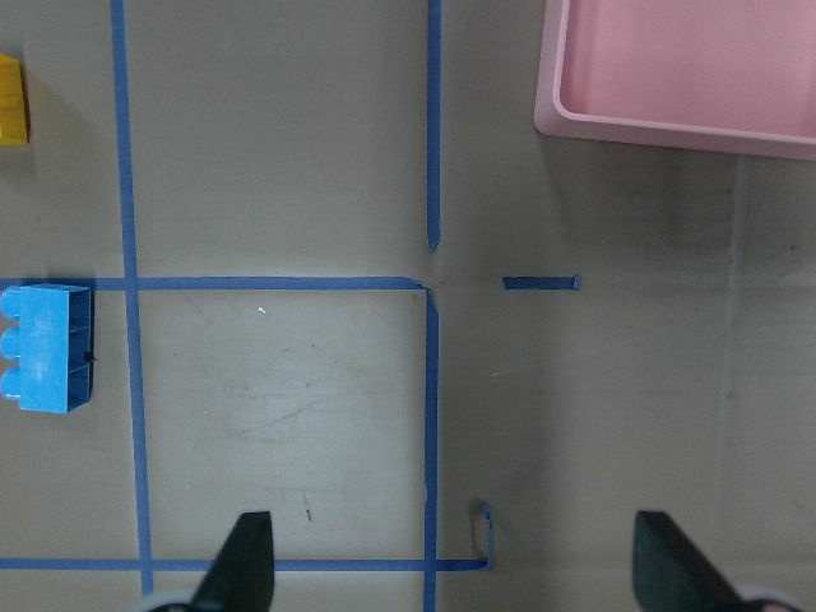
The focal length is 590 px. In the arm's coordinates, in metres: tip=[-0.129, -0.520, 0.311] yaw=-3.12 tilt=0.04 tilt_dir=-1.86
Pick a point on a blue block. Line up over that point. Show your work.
Blue block: at (47, 348)
Spot straight below the gripper: (425, 350)
Offset right in the image ≈ -0.286 m
Offset up in the image ≈ 0.011 m
Image right, in the arm's axes = (cos(yaw), sin(yaw)) = (cos(-3.12), sin(-3.12)) = (-1.000, -0.022)
Image up, in the arm's axes = (-sin(yaw), cos(yaw)) = (0.022, -1.000)
Move = offset right × image right + offset up × image up = -0.286 × (-1.000, -0.022) + 0.011 × (0.022, -1.000) = (0.286, -0.005) m
Target = tip + move = (-0.129, -0.520) + (0.286, -0.005) = (0.157, -0.525) m
Length of the move = √(0.286² + (-0.005)²) = 0.286 m
Already lined up (within 0.02 m)? 0.286 ≥ 0.02, so no
